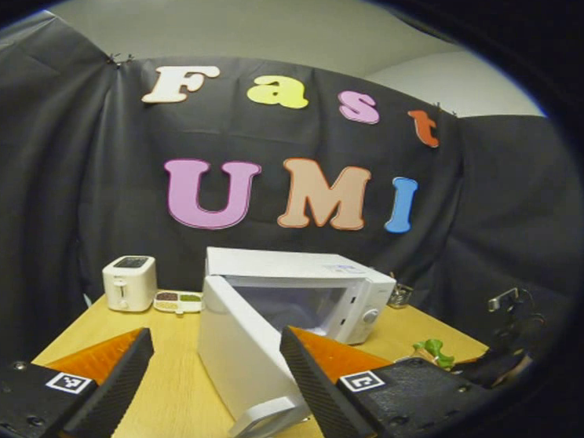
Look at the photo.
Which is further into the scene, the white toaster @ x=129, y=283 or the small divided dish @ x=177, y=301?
the small divided dish

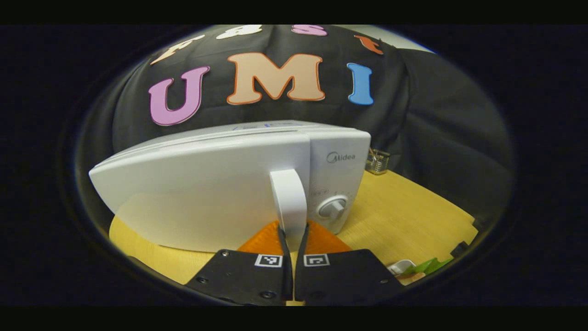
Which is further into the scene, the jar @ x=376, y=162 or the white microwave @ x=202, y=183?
the jar

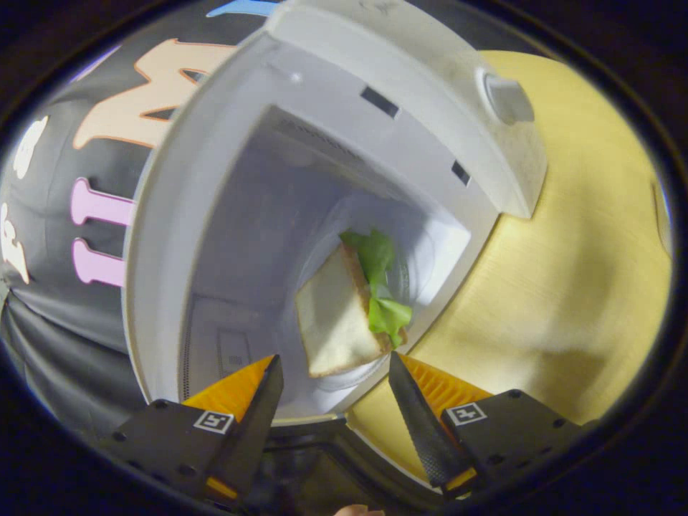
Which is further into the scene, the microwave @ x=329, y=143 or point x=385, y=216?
point x=385, y=216

